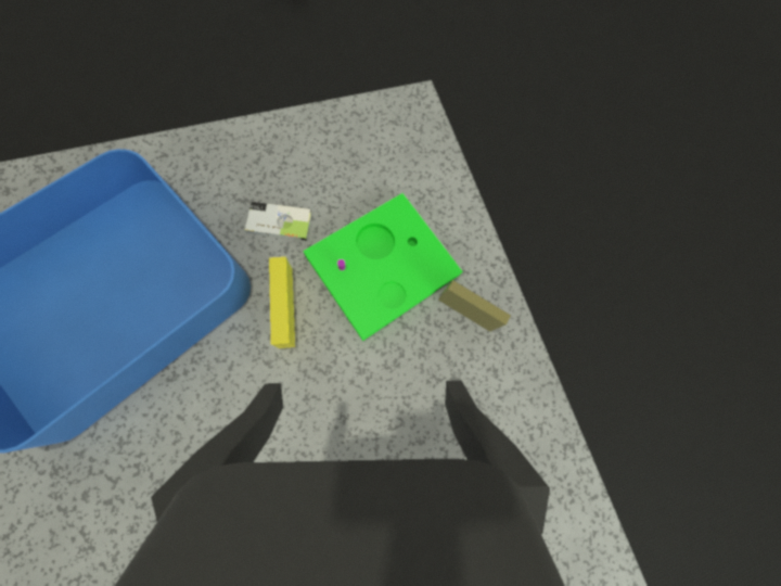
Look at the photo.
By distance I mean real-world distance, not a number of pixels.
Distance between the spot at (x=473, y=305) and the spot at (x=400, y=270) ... 0.099 meters
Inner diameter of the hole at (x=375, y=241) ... 0.049 meters
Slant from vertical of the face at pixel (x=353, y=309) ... 89 degrees
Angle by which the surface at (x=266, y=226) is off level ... 1 degree
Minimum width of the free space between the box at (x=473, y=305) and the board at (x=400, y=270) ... 0.005 meters
